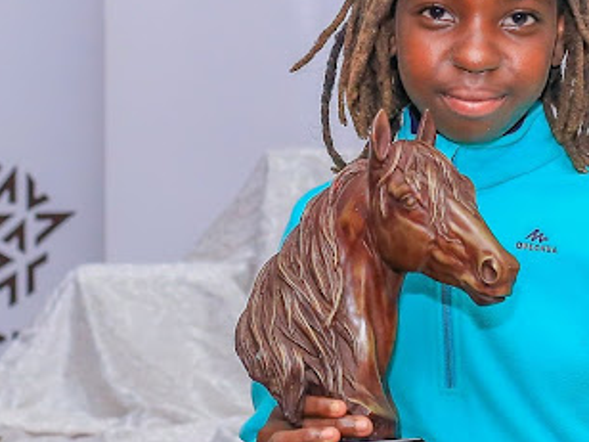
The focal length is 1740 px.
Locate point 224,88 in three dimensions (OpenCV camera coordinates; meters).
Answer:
(-0.15, -0.29, 3.86)

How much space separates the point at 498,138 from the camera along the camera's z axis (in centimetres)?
123

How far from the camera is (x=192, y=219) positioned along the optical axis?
3.88m

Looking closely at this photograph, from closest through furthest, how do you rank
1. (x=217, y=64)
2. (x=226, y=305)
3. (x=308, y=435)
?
(x=308, y=435) < (x=226, y=305) < (x=217, y=64)

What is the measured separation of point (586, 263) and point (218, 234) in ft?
7.91

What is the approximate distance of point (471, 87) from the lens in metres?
1.18

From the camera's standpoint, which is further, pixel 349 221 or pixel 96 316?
pixel 96 316

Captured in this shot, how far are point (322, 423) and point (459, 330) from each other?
130mm

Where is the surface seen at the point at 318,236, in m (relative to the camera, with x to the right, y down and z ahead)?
(0.02, 0.01, 1.16)

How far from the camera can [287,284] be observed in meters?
1.17

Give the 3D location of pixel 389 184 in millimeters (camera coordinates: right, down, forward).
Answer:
(61, -23, 1117)

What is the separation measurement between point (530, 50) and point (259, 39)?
2691 mm

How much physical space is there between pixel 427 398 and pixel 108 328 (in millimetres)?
2136

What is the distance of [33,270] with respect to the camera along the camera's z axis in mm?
4177

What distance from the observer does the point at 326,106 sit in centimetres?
132

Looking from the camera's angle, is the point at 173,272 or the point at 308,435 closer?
the point at 308,435

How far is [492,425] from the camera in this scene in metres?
1.16

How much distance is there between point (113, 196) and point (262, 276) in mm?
2701

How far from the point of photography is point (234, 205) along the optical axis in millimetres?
3549

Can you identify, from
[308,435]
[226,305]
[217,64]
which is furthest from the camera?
[217,64]

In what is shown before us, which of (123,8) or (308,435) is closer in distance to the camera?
(308,435)

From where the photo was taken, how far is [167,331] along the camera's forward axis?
3.27 meters

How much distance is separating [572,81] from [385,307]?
24 cm
